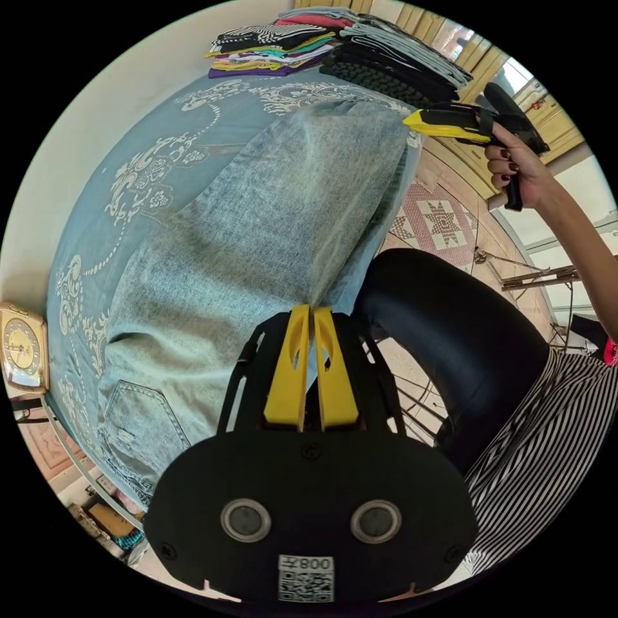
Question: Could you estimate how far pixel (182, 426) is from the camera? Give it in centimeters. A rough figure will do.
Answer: roughly 22 centimeters

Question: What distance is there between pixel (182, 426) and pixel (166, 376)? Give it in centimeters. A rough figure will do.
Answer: roughly 9 centimeters

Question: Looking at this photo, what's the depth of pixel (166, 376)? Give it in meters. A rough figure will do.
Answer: roughly 0.21 meters

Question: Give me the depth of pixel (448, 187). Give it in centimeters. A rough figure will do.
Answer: roughly 91 centimeters

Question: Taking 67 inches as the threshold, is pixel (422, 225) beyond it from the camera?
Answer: no

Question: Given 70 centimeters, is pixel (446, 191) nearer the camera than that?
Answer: no

